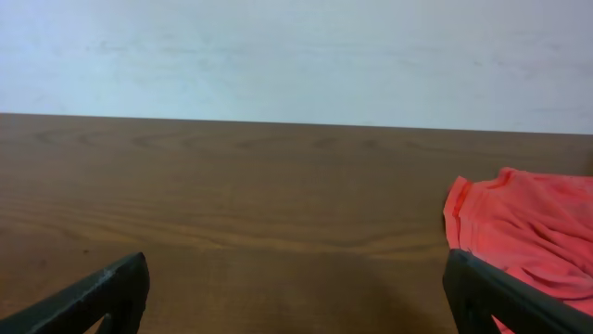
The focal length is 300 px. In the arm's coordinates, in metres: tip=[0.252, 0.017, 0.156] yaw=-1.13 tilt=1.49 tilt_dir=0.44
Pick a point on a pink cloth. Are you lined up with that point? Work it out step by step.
Pink cloth: pixel (520, 214)
Going straight down, the gripper lands: below the image
Offset right in the image ≈ 0.264 m
Offset up in the image ≈ 0.216 m
Image right, in the arm's axes = (cos(yaw), sin(yaw)) = (cos(-1.13), sin(-1.13)) = (0.427, -0.904)
Image up, in the arm's axes = (-sin(yaw), cos(yaw)) = (0.904, 0.427)
Move = offset right · image right + offset up · image up = 0.264 · (0.427, -0.904) + 0.216 · (0.904, 0.427) = (0.308, -0.146) m
Goal = tip + move = (0.252, 0.017) + (0.308, -0.146) = (0.560, -0.129) m
Distance to move = √(0.308² + (-0.146)²) = 0.341 m
Lined up (within 0.02 m)? 0.341 ≥ 0.02, so no
